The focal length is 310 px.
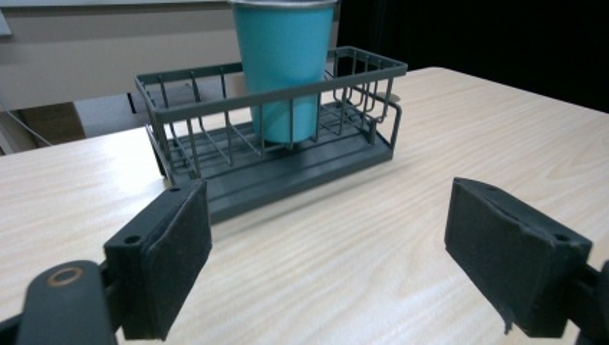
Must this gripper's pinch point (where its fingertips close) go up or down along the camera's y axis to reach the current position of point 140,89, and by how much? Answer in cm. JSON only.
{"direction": "up", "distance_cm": 7.0}

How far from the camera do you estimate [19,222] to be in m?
0.26

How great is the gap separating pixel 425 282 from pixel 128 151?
33.2 centimetres

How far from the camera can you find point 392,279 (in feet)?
0.73

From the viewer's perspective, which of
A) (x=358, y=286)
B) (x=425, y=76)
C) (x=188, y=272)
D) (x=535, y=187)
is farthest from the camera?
(x=425, y=76)

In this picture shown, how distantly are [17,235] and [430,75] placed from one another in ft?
2.22

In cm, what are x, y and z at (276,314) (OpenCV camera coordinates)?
(-1.8, 8.9, 19.7)

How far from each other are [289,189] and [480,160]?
0.764 ft

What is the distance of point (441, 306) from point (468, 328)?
0.74 inches

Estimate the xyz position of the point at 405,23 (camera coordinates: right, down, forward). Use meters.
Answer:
(0.447, -0.659, 1.371)

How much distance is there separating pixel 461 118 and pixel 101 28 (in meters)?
1.38

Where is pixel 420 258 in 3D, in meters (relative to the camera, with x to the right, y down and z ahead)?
(0.088, 0.065, 0.238)

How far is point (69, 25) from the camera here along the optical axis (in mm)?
1171

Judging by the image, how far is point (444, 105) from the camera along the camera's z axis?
0.50 meters

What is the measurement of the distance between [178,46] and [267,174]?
1.36 m

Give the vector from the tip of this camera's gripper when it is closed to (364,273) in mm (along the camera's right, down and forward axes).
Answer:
(33, 65, 112)

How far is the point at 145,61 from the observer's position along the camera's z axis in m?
1.36

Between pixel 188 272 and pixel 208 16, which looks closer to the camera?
pixel 188 272

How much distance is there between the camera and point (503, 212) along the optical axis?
0.249 ft

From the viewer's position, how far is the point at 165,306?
72 millimetres

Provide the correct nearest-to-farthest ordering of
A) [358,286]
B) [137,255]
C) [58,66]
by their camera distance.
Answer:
[137,255], [358,286], [58,66]

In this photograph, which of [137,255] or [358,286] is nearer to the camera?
[137,255]

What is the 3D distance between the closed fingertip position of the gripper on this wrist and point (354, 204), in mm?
181

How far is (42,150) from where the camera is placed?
35.0 cm

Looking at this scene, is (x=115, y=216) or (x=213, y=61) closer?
(x=115, y=216)

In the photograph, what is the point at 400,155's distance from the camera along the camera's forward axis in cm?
36.5

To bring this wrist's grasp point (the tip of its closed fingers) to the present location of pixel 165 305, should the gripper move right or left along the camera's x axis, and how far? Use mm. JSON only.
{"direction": "left", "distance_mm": 42}
